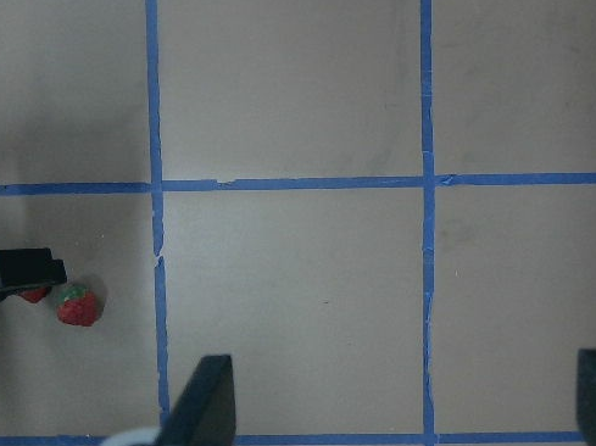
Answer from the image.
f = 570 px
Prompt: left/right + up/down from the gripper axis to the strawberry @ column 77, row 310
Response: The alignment correction needed for the strawberry @ column 77, row 310 in the tool frame is 10 inches to the left and 4 inches down.

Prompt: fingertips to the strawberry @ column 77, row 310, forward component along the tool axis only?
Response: Along where the gripper points, the separation between its tips and the strawberry @ column 77, row 310 is 12 inches.

